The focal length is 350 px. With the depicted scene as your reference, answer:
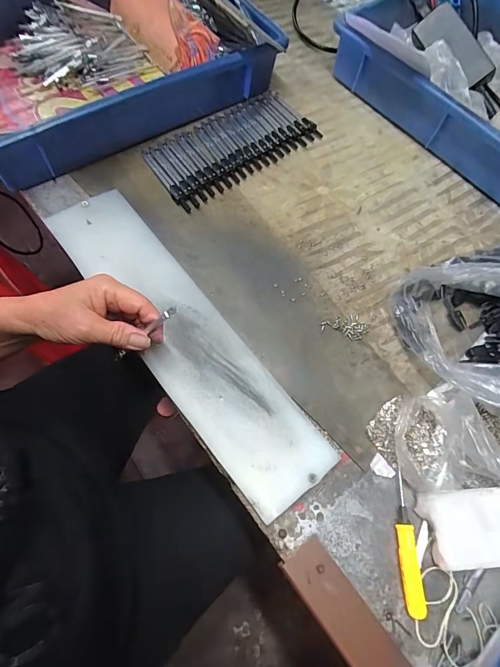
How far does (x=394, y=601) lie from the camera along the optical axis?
0.304m

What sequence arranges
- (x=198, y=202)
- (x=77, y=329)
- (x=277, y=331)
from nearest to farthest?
(x=77, y=329) < (x=277, y=331) < (x=198, y=202)

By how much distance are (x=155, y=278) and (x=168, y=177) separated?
0.149 metres

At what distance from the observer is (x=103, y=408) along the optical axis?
2.129 feet

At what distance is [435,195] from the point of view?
1.607 feet

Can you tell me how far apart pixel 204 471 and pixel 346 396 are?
0.233 meters

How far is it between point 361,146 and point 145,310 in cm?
41.1

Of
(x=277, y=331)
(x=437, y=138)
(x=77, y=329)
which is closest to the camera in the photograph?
(x=77, y=329)

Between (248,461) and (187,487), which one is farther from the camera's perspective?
(187,487)

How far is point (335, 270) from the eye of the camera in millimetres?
432

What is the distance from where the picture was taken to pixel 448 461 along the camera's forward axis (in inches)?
13.52

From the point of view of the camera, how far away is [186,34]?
44.9 cm

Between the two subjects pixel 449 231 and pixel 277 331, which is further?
pixel 449 231

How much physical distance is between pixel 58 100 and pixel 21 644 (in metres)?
0.561

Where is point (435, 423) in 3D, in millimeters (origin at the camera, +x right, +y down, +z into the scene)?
(192, 93, 364)

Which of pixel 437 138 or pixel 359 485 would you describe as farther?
pixel 437 138

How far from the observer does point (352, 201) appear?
474 mm

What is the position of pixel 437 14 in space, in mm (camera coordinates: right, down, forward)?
(257, -439, 485)

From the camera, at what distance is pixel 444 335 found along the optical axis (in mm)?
410

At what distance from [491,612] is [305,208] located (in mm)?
458

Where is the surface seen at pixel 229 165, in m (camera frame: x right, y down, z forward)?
(-0.027, -0.221, 0.465)

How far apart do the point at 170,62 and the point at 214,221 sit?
265mm

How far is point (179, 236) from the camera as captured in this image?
16.64 inches
